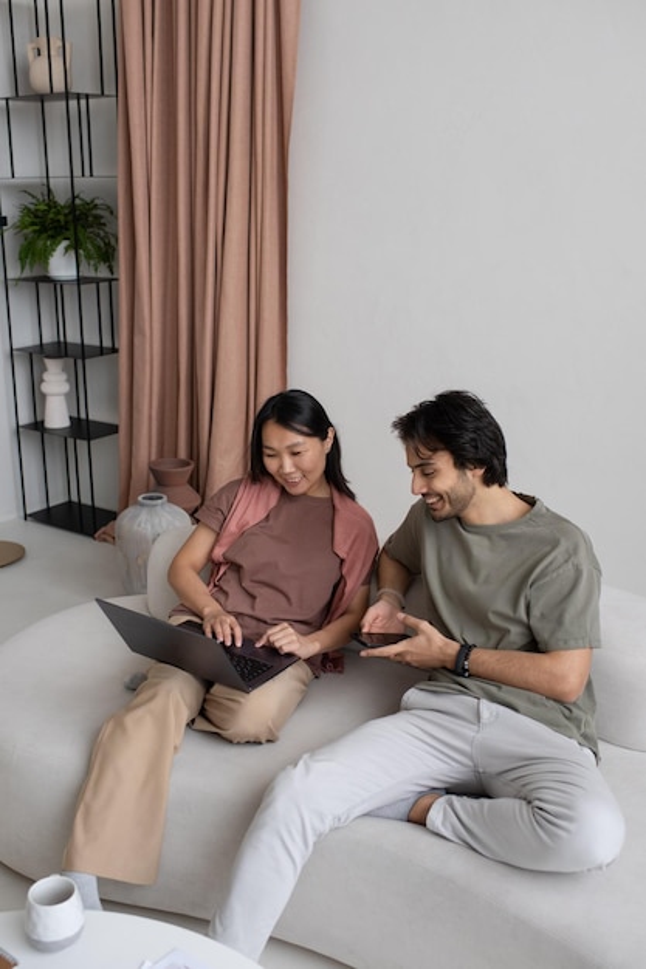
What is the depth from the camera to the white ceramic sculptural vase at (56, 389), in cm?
402.7
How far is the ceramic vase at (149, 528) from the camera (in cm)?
336.3
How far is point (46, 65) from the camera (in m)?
3.62
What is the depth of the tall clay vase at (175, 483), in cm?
358.2
